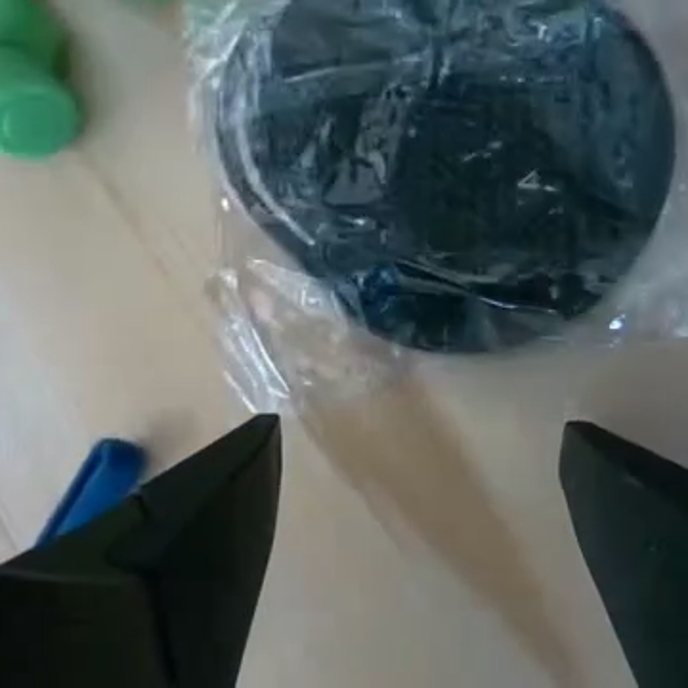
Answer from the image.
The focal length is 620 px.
Up-down offset from the TCP line to the black round pouch at 451,163, per the wrist camera?
Up 4.9 cm.

What lateral offset separates the black round pouch at 451,163 from the gripper's fingertips?
Right 0.4 cm.

I need the approach-axis distance from the fingertips to the black round pouch at 451,163.
1.4 cm.

